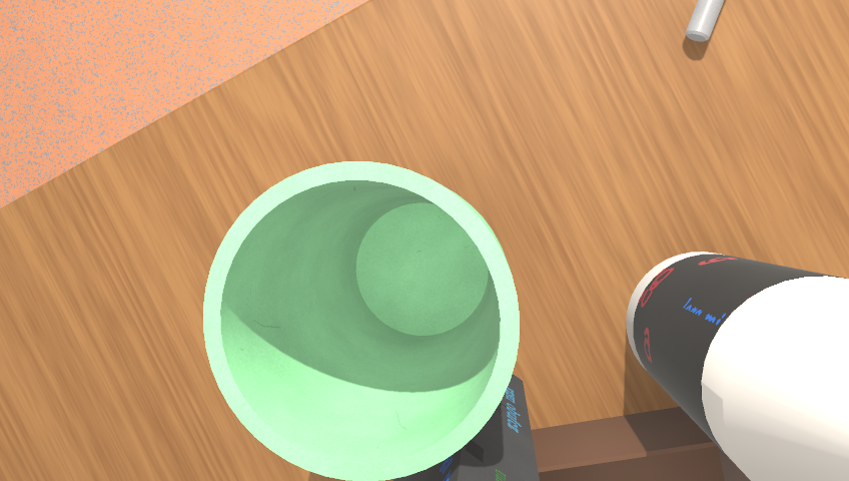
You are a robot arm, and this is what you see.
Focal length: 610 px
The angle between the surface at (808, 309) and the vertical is 30°.
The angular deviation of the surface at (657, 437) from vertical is 0°.
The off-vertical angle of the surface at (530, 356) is 90°.
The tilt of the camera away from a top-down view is 7°.
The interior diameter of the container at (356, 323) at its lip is 2.9in.
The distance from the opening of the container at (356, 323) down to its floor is 5.6in.
